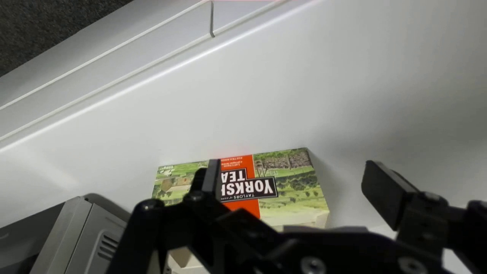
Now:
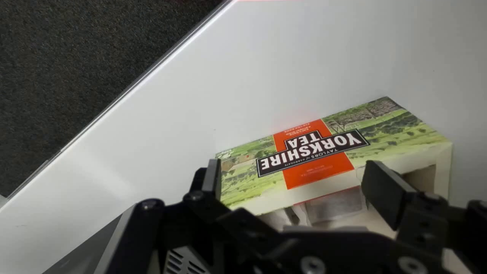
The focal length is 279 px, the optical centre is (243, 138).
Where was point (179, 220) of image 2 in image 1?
on the gripper
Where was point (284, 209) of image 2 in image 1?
hidden
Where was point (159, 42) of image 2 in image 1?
out of view
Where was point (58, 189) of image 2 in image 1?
[2, 176]
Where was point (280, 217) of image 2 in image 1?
hidden
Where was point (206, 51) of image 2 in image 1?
[159, 94]
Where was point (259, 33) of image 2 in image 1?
[209, 89]
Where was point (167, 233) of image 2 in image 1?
on the gripper
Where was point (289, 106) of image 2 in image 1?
[227, 143]
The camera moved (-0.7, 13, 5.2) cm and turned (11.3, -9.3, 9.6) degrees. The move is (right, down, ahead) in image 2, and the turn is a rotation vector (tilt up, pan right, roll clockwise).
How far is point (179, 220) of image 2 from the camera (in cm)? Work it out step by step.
In image 1: it moves with the camera, so can't triangulate
Depth by eye: about 11.1 cm
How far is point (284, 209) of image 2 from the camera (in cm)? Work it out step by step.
In image 1: hidden, so can't triangulate
Depth by eye: about 35.7 cm
